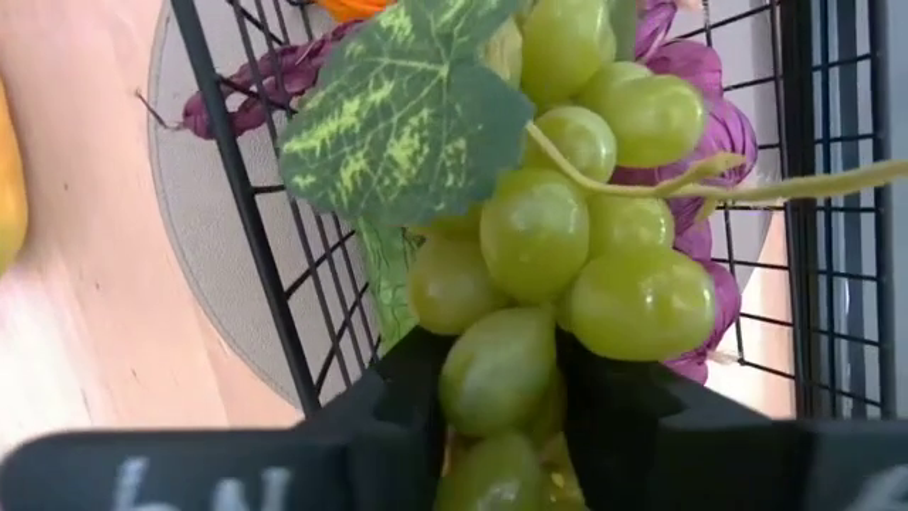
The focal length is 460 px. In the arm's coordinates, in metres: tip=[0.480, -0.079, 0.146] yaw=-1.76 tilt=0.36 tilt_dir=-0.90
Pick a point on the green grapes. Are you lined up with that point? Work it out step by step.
Green grapes: pixel (569, 256)
Spot straight below the gripper: (410, 265)
Gap right in the image ≈ 0.002 m
Gap up in the image ≈ 0.022 m
Image right, in the arm's axes = (cos(yaw), sin(yaw)) = (cos(-1.76), sin(-1.76)) = (-0.188, -0.982)
Image up, in the arm's axes = (-sin(yaw), cos(yaw)) = (0.982, -0.188)
Move = gap right * image right + gap up * image up = 0.002 * (-0.188, -0.982) + 0.022 * (0.982, -0.188) = (0.021, -0.006) m
New position = tip + move = (0.480, -0.079) + (0.021, -0.006) = (0.501, -0.085) m
Length of the move = sqrt(0.021^2 + (-0.006)^2) = 0.022 m
Lined up (within 0.02 m)? 0.022 >= 0.02, so no
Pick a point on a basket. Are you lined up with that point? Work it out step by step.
Basket: pixel (270, 270)
Spot straight below the gripper: (410, 265)
Gap right in the image ≈ -0.055 m
Gap up in the image ≈ 0.014 m
Image right, in the arm's axes = (cos(yaw), sin(yaw)) = (cos(-1.76), sin(-1.76)) = (-0.188, -0.982)
Image up, in the arm's axes = (-sin(yaw), cos(yaw)) = (0.982, -0.188)
Move = gap right * image right + gap up * image up = -0.055 * (-0.188, -0.982) + 0.014 * (0.982, -0.188) = (0.024, 0.051) m
New position = tip + move = (0.480, -0.079) + (0.024, 0.051) = (0.504, -0.028) m
Length of the move = sqrt(0.024^2 + 0.051^2) = 0.056 m
Lined up (within 0.02 m)? 0.056 >= 0.02, so no
